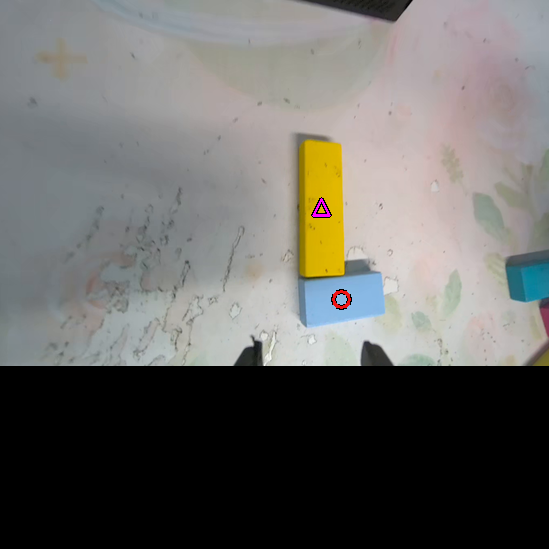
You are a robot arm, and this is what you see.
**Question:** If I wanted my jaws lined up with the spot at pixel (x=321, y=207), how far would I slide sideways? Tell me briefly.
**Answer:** Looks like 0.2 in to the right.

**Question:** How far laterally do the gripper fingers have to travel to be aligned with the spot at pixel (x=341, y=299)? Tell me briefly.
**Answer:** 0.8 in to the right.

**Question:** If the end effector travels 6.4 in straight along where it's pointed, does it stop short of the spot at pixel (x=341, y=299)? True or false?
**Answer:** false

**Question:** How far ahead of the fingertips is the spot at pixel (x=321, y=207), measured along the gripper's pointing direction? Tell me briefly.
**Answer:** 4.1 in.

